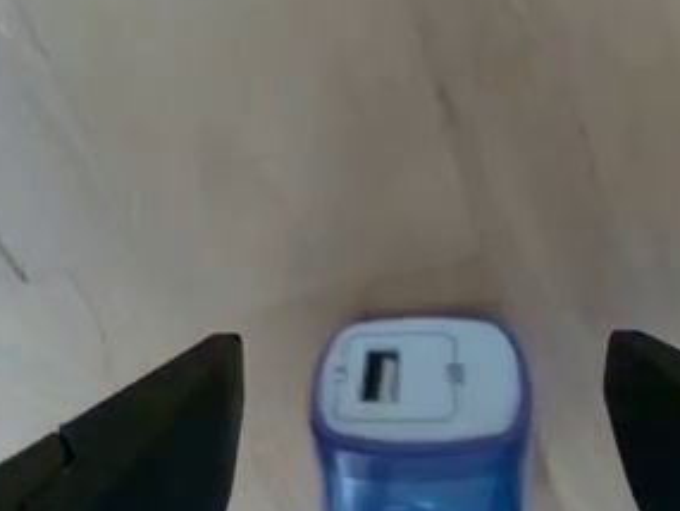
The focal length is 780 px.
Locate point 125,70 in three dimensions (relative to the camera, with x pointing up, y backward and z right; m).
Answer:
(0.024, -0.101, -0.028)

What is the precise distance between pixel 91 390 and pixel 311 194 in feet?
0.17

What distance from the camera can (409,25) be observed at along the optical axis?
0.314 feet

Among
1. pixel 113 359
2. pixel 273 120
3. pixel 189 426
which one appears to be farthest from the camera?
pixel 113 359

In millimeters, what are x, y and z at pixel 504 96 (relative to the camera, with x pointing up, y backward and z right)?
(21, -99, 21)

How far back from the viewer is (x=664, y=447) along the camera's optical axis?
0.09 metres

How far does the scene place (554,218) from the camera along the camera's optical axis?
108 millimetres

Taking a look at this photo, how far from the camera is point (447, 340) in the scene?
0.358ft

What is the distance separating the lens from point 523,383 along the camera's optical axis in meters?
0.10

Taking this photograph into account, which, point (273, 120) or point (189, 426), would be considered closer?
point (189, 426)

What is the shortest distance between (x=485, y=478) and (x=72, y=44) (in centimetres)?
7.6

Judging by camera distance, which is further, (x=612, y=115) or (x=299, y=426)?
(x=299, y=426)

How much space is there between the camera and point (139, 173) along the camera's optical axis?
0.11m

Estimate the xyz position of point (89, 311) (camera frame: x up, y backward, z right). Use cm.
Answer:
(-0.9, -12.1, -3.8)

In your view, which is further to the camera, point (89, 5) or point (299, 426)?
point (299, 426)

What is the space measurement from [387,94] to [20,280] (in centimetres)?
6.3

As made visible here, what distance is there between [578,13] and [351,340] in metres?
0.05

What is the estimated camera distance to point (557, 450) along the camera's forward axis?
129mm

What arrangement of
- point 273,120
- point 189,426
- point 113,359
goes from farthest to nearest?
point 113,359 > point 273,120 > point 189,426

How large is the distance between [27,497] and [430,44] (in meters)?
0.07

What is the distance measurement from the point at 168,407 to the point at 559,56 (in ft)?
0.21

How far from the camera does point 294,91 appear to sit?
0.10 meters

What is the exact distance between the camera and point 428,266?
0.369 ft
